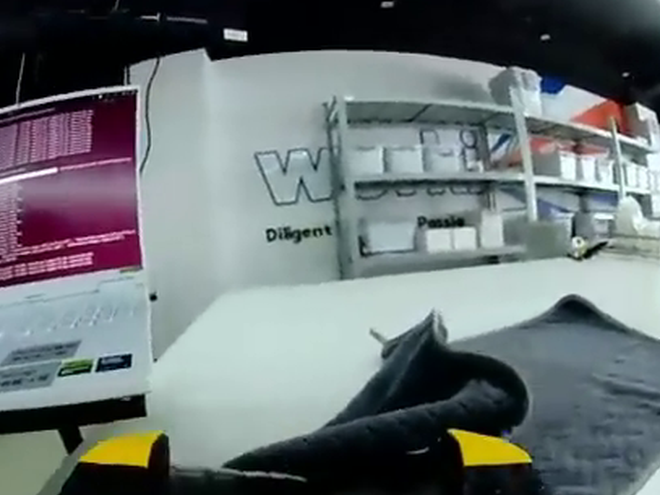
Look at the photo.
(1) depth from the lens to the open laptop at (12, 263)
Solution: Estimated at 24.3 centimeters.
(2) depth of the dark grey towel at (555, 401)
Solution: Estimated at 24.3 centimeters.
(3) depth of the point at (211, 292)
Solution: Estimated at 254.9 centimeters.
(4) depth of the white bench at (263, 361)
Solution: Estimated at 45.3 centimeters.
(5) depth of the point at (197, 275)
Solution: Estimated at 250.9 centimeters.
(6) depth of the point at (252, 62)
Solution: Estimated at 268.3 centimeters.
